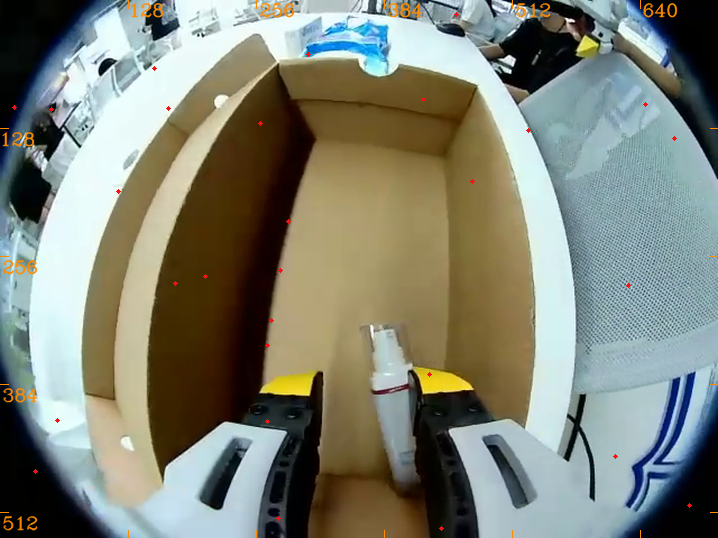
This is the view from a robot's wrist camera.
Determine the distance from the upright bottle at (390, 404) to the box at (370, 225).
12.8 centimetres

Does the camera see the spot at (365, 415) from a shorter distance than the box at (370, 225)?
yes

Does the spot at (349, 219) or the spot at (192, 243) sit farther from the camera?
the spot at (349, 219)

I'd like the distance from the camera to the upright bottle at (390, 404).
8.9 centimetres

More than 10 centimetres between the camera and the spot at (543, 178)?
yes

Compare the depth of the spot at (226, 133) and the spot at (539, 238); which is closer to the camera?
the spot at (226, 133)

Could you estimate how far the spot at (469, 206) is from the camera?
14.8 centimetres

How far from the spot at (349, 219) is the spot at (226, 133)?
11.0 centimetres

